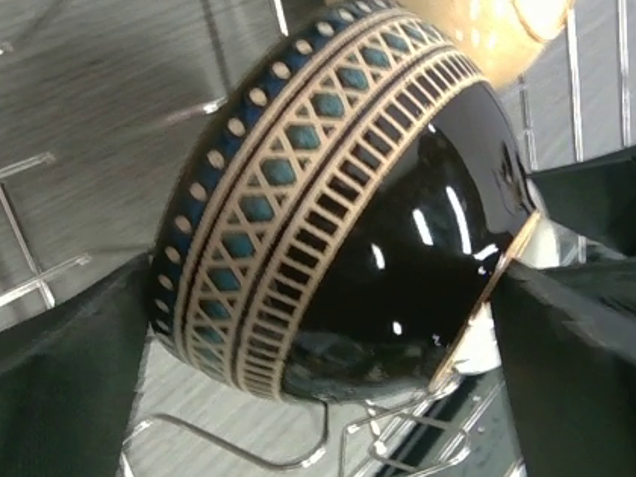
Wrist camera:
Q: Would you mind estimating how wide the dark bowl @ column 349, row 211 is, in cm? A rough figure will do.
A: Approx. 6cm.
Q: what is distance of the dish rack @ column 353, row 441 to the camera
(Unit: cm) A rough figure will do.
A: Approx. 32cm.
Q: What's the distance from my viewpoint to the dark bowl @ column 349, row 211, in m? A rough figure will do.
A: Approx. 0.11m.
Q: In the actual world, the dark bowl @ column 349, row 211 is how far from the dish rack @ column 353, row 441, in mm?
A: Approx. 248mm.
